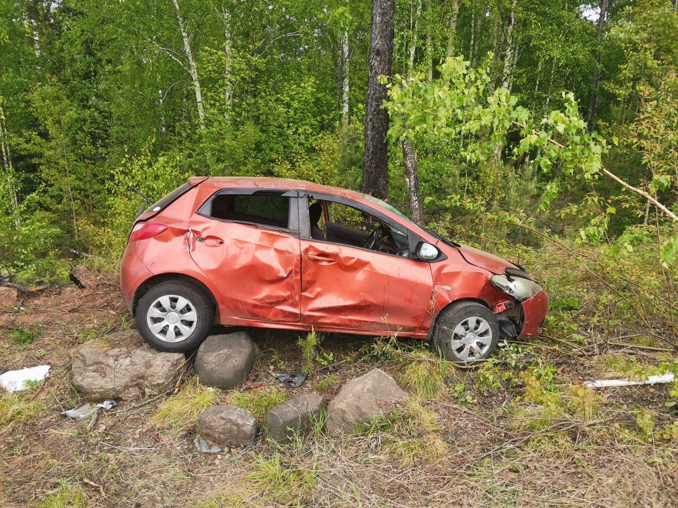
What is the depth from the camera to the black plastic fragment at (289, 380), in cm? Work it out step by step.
Edge pixels: (275, 377), (307, 376)
Actual span across the view ≈ 31.2 cm
Span in pixels = √((307 − 275)² + (377 − 376)²) = 32 px
Focal length ≈ 460 px
Distance from the camera = focal length × actual span / span in pixels = 460 × 31.2 / 32 = 448.5 cm
